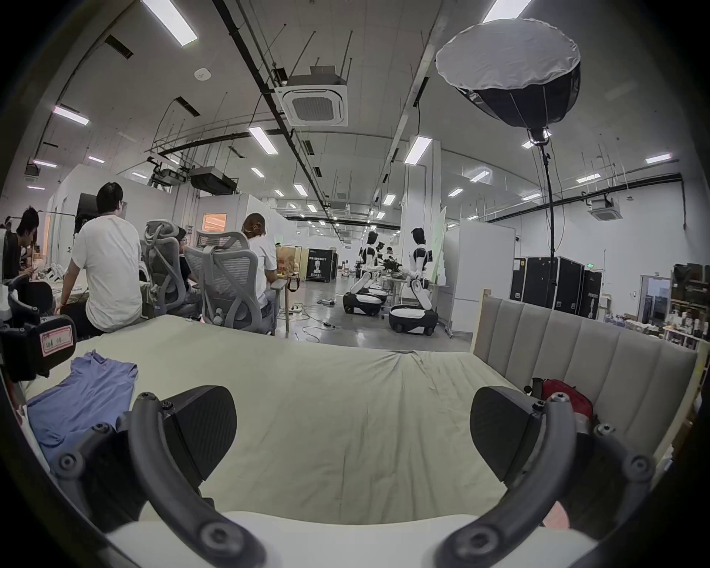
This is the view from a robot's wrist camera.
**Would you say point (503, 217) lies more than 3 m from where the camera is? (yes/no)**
yes

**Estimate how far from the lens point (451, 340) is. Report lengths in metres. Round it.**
Point (451, 340) sits about 2.6 m away.

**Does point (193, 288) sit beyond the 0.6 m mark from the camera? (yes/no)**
yes

